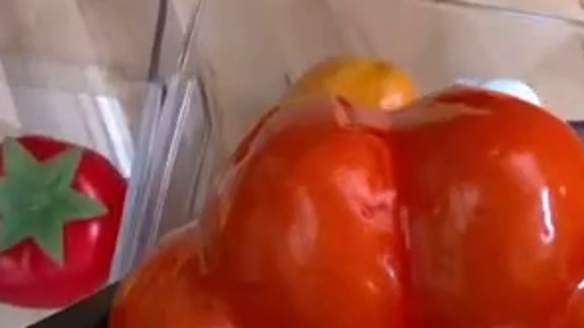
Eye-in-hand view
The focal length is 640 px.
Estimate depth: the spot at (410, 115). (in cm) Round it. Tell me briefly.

About 8cm from the camera.

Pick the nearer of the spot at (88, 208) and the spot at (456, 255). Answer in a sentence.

The nearer one is the spot at (456, 255).

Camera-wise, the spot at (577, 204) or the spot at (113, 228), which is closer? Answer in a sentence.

The spot at (577, 204) is nearer the lens.

